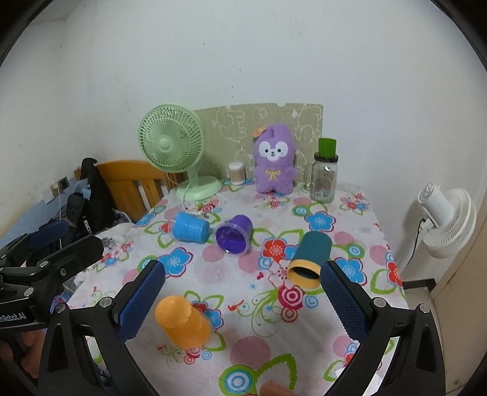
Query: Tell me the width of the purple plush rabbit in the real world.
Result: 12.3 cm.
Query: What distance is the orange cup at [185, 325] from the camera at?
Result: 18.9 cm.
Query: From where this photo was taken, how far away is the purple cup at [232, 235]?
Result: 43.2 cm.
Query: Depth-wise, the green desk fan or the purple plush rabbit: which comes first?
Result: The green desk fan.
